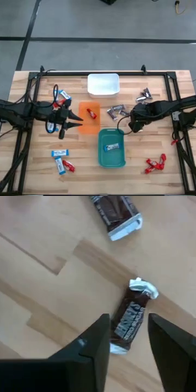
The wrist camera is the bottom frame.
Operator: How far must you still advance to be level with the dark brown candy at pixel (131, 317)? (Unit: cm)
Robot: 4.2
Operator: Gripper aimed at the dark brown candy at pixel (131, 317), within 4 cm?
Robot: Yes
